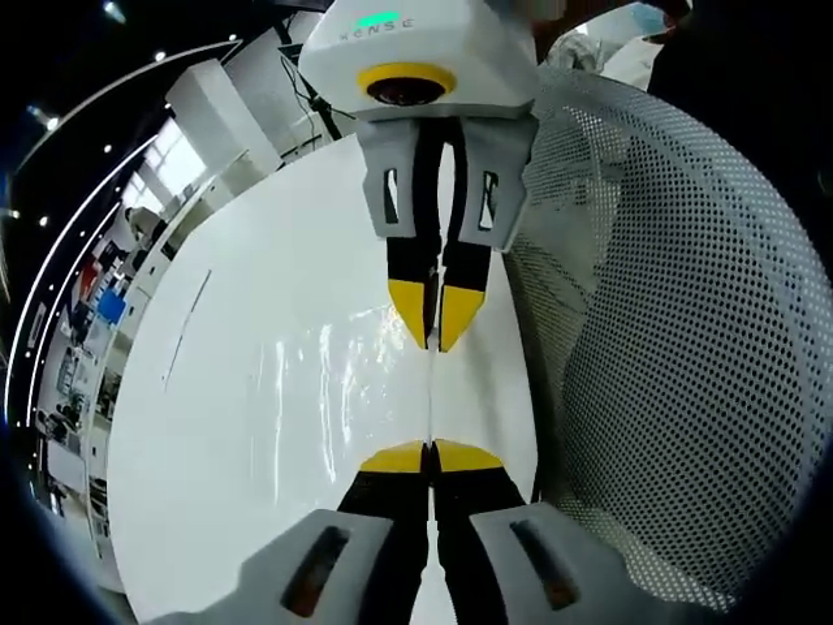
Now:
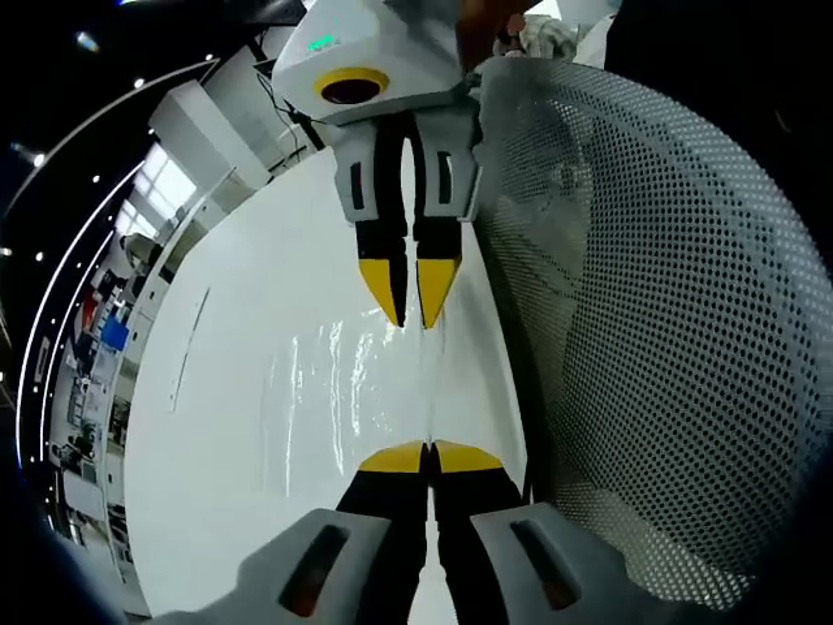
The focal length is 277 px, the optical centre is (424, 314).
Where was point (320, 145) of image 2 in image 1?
[337, 135]
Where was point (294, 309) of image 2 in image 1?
[295, 301]
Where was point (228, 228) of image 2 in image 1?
[235, 211]
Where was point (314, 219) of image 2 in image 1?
[323, 210]
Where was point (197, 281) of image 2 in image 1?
[198, 262]
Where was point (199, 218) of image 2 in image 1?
[207, 197]
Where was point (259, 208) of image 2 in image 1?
[268, 194]
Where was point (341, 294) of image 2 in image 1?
[345, 291]
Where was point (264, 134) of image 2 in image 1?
[281, 119]
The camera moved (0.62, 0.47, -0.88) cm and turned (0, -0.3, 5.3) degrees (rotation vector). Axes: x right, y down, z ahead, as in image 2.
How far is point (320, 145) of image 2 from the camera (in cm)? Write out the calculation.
Match in image 1: (337, 135)
Lens distortion: too large to triangulate
Estimated depth ≈ 82.2 cm
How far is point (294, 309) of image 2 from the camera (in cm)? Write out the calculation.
Match in image 1: (295, 301)
Lens distortion: too large to triangulate
Estimated depth ≈ 31.4 cm
